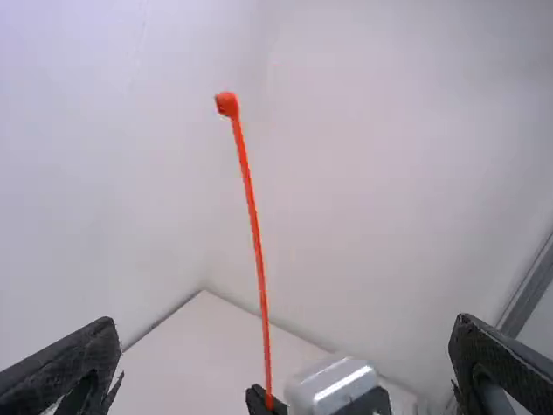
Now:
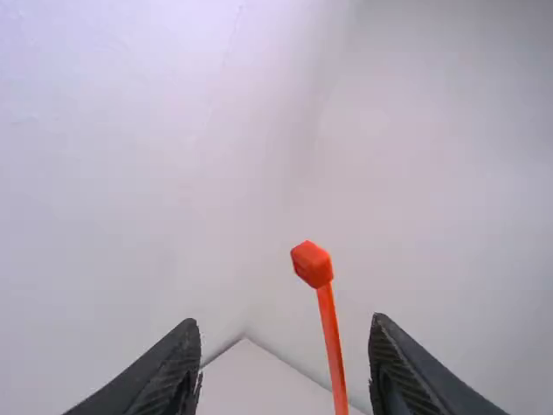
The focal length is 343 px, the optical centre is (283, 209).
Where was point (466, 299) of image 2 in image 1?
[412, 237]
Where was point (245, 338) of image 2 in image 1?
[204, 290]
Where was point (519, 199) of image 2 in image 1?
[462, 140]
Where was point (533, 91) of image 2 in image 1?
[478, 29]
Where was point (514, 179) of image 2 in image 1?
[458, 120]
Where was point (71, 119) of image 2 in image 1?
out of view
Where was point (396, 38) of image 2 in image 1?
out of view
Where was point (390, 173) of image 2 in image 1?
[341, 117]
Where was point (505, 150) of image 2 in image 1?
[451, 91]
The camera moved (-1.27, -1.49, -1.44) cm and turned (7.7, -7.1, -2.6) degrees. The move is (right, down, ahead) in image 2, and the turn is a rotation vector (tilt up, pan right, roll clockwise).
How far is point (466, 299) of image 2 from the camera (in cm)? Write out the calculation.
Same point in image 1: (412, 237)
Lens distortion: small
With the camera's turn undone = (412, 237) rotated by (-7.7, 7.1, 2.6) degrees = (464, 295)
Shift in y = 295 − 299 = -4 px, too small to triangulate
Depth by eye ≈ 81.7 cm
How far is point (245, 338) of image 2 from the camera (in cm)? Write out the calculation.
Same point in image 1: (204, 290)
Lens distortion: small
With the camera's turn undone = (204, 290) rotated by (-7.7, 7.1, 2.6) degrees = (241, 335)
Shift in x = 241 − 245 = -4 px, too small to triangulate
Depth by eye ≈ 106.1 cm
